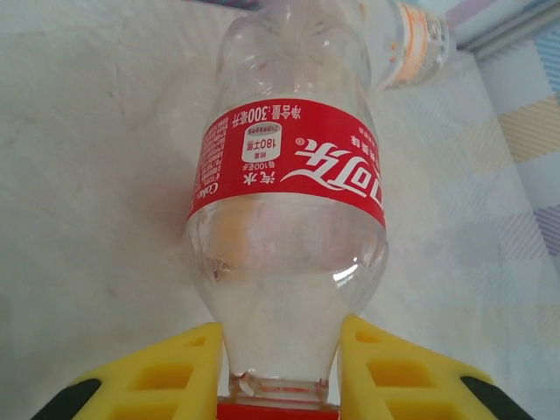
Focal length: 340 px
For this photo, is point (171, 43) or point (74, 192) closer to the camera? Between point (171, 43) and point (74, 192), the lens is nearest to point (74, 192).
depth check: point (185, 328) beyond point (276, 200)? Yes.
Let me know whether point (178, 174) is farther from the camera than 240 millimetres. No.
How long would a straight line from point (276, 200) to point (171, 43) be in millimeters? Taking depth into account, point (276, 200) and point (171, 43) are 104 millimetres apart.
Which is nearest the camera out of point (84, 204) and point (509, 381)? Between point (509, 381) and point (84, 204), the nearer to the camera turns out to be point (84, 204).
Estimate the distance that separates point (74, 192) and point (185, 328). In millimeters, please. Measured point to point, point (74, 192) and point (185, 328) are 58 millimetres apart.
